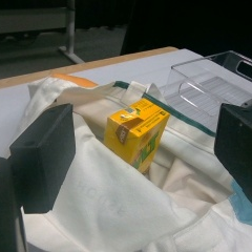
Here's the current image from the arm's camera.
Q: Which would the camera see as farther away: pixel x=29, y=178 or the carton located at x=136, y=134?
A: The carton located at x=136, y=134
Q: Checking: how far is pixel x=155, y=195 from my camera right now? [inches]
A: About 8.0 in
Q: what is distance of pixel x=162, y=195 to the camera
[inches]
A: About 8.1 in
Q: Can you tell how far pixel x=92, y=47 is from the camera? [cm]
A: About 229.9 cm
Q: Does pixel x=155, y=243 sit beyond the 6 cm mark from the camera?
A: Yes
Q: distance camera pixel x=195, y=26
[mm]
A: About 1296 mm
